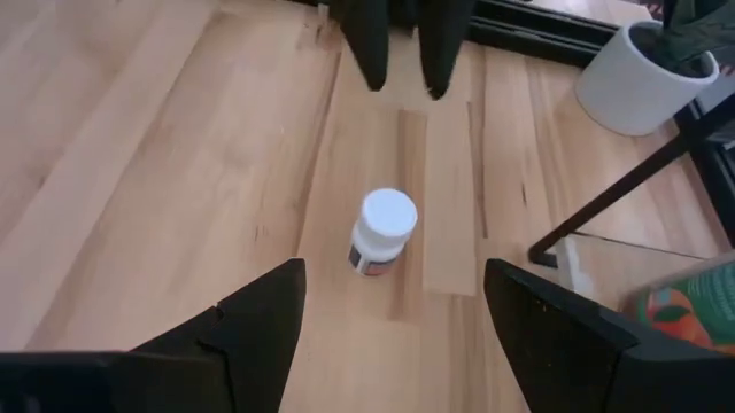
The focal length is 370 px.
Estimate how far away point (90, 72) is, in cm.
31.5
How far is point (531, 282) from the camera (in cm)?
8.7
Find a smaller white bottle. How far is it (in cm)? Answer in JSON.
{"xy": [388, 216], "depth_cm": 21.5}
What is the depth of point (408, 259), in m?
0.28
